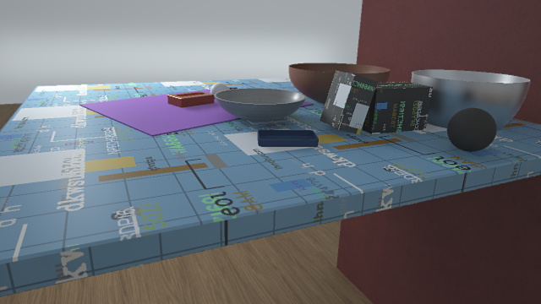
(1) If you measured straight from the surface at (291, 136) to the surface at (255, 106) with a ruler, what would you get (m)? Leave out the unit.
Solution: 0.074
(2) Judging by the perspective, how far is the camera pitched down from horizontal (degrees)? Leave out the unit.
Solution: 19
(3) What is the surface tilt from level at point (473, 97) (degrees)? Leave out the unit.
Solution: 83
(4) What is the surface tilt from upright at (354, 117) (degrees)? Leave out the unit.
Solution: 0
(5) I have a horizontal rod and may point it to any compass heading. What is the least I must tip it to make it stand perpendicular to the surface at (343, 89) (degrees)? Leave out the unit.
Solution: 16
